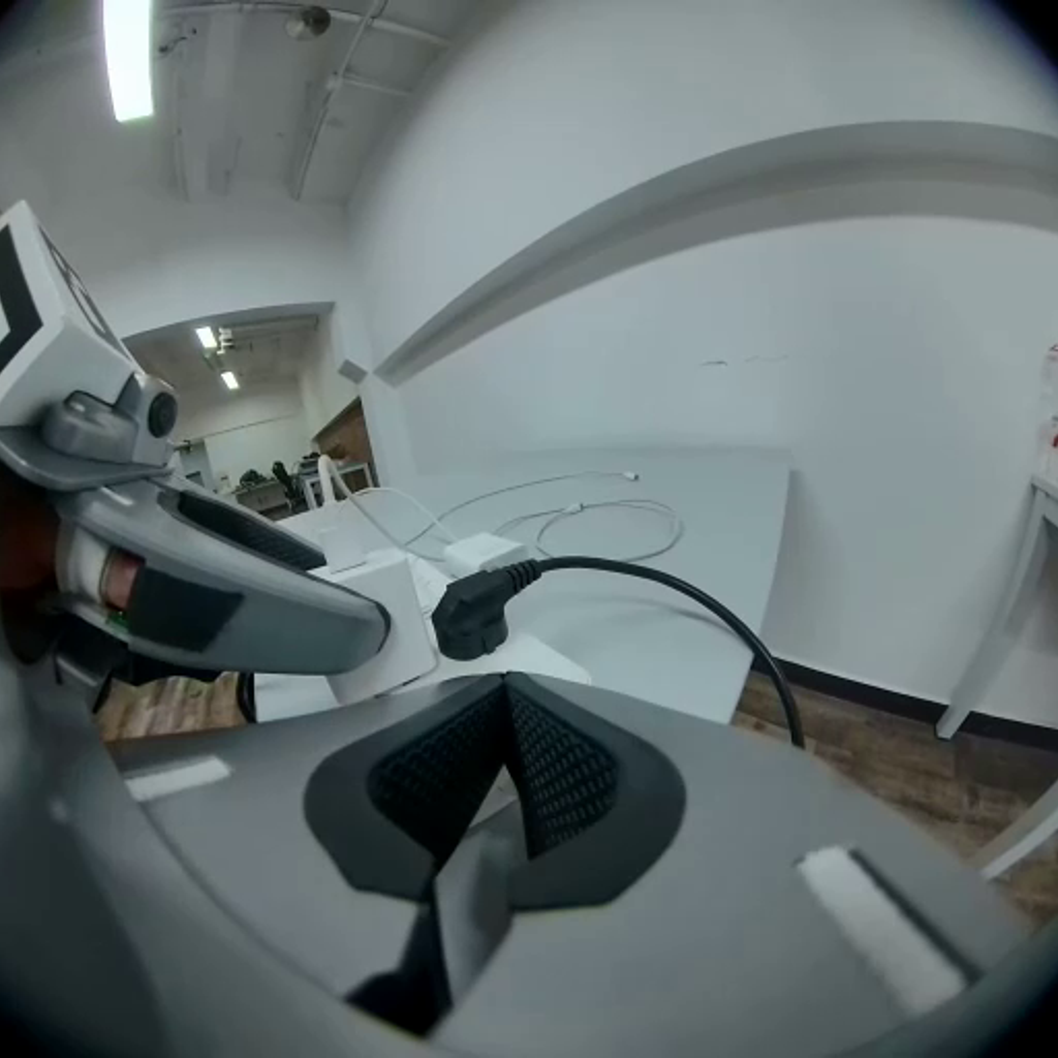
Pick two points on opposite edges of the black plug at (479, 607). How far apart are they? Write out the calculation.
True size ≈ 4.8 cm
Edges: (453, 658), (499, 569)
Apparent size = √((499 - 453)² + (658 - 569)²) = 100 px
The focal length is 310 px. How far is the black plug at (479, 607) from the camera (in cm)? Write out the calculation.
Distance from the camera = focal length · true size / apparent size = 310 · 4.8 / 100 = 14.9 cm
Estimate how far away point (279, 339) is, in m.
4.502
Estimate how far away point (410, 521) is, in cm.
53.1
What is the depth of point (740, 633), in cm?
14.0
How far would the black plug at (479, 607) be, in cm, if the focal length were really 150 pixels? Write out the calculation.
Distance from the camera = focal length · true size / apparent size = 150 · 4.8 / 100 = 7.2 cm
